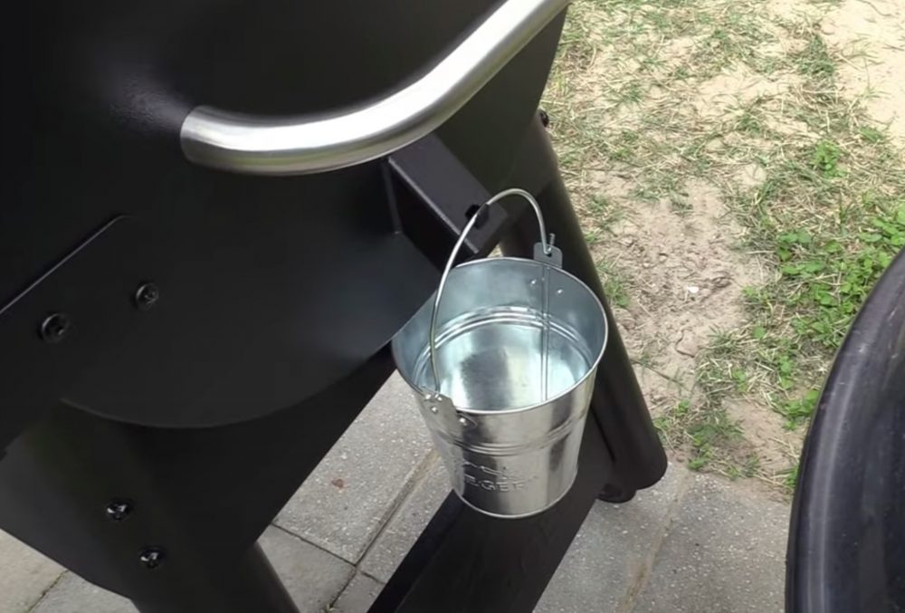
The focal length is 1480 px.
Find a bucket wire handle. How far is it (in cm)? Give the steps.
Location: (455, 253)
Endpoints: (433, 385), (524, 191)
Size in pixels = √((524 - 433)² + (385 - 191)²) = 214 px
Actual size ≈ 14.1 cm
Distance = focal length · actual size / size in pixels = 1480 · 14.1 / 214 = 97.5 cm
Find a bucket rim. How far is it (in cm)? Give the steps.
Location: (538, 404)
Endpoints: (399, 375), (605, 315)
Size in pixels = √((605 - 399)² + (375 - 315)²) = 215 px
Actual size ≈ 14.6 cm
Distance = focal length · actual size / size in pixels = 1480 · 14.6 / 215 = 100.5 cm
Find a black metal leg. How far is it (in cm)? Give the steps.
Location: (614, 364)
Endpoints: (527, 136), (646, 486)
Size in pixels = √((646 - 527)² + (486 - 136)²) = 370 px
Actual size ≈ 32.0 cm
Distance = focal length · actual size / size in pixels = 1480 · 32.0 / 370 = 128.0 cm
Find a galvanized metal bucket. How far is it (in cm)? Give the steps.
Location: (506, 374)
Endpoints: (506, 192), (506, 515)
Size in pixels = 515 - 192 = 323 px
Actual size ≈ 23.5 cm
Distance = focal length · actual size / size in pixels = 1480 · 23.5 / 323 = 107.7 cm
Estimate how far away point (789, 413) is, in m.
1.563
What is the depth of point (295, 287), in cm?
86.8
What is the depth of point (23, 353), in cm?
74.1
